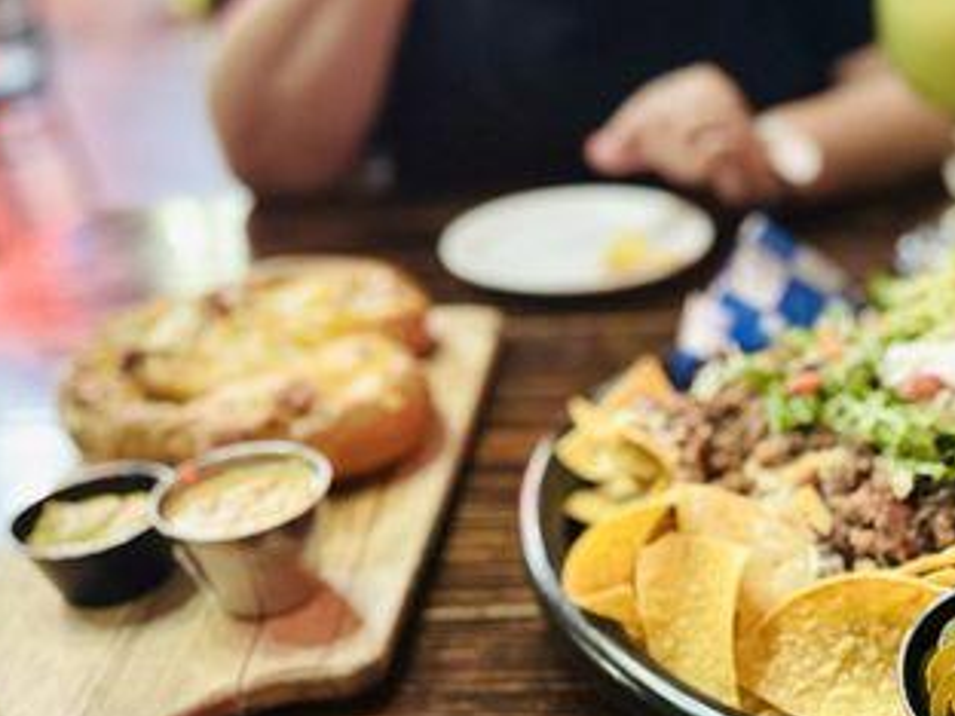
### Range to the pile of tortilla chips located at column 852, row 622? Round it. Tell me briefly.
About 19 in from the camera.

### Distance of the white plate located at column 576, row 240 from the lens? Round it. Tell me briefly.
Around 33 in.

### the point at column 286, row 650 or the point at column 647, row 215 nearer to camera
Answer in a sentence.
The point at column 286, row 650 is closer to the camera.

